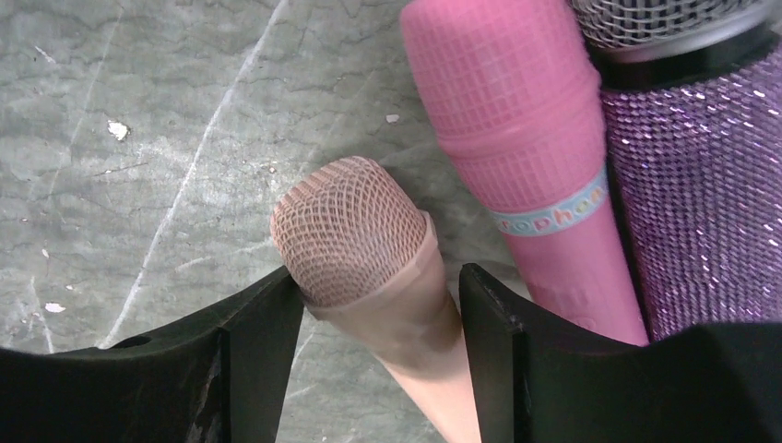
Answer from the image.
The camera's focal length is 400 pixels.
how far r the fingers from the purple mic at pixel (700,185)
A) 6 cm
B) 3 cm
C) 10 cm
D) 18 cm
C)
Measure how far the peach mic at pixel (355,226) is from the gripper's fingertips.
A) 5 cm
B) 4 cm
B)
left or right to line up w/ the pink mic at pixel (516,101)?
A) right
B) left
A)
